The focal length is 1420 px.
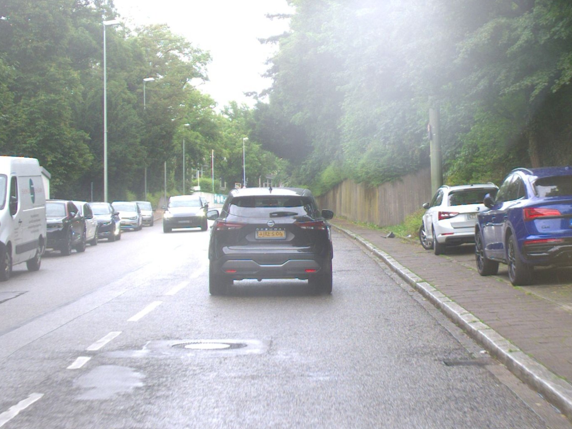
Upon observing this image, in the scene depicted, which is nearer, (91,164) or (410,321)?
(410,321)

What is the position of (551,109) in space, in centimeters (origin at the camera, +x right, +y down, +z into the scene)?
(637, -251, 3396)

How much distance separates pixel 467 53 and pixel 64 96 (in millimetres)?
43515

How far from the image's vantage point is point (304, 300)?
798 inches

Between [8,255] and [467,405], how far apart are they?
17.8 metres

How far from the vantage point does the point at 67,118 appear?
242ft

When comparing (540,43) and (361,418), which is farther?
(540,43)

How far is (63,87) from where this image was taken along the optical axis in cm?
7394

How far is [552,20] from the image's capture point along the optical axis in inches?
1234

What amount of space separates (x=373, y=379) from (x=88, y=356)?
10.5ft

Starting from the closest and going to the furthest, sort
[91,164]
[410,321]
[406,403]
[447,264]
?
[406,403] → [410,321] → [447,264] → [91,164]

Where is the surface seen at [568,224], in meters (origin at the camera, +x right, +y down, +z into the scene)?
(3.80, 0.14, 19.10)

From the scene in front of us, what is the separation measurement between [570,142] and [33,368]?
24.9 meters

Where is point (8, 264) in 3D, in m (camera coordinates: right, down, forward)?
(-5.15, 0.93, 26.61)

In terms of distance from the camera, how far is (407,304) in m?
19.5

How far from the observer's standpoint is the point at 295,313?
17976 millimetres

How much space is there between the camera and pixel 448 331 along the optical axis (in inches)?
625

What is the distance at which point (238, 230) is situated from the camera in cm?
2001

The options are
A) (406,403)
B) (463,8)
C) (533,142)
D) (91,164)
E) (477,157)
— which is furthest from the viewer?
(91,164)

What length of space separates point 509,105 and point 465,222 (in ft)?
16.6

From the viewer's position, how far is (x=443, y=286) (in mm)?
21385

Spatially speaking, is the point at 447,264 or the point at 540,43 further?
the point at 540,43

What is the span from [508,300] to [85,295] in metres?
6.82
